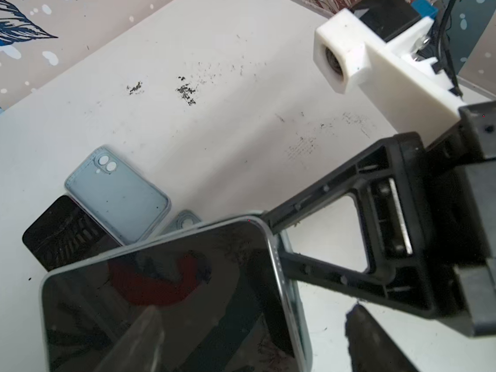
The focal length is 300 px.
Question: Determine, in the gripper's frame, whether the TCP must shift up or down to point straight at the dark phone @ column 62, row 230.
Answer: In gripper coordinates, the vertical direction toward the dark phone @ column 62, row 230 is down.

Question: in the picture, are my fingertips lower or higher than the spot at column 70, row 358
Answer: In the picture, the fingertips appear higher than the spot at column 70, row 358.

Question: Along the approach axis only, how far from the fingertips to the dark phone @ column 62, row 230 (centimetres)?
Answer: Along where the gripper points, the separation between its tips and the dark phone @ column 62, row 230 is 22.8cm.

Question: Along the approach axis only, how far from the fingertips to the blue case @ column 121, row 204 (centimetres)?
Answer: Along where the gripper points, the separation between its tips and the blue case @ column 121, row 204 is 25.7cm.

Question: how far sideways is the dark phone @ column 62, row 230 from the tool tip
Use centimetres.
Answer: The left/right displacement of the dark phone @ column 62, row 230 relative to the tool tip is 23.9cm to the left.

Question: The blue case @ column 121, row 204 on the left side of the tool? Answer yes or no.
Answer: Yes.

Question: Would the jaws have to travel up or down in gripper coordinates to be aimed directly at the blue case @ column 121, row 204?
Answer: To aim directly at the blue case @ column 121, row 204, the end effector must shift, in its own frame, down.

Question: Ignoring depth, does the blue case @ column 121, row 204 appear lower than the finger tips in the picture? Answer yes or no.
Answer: No.

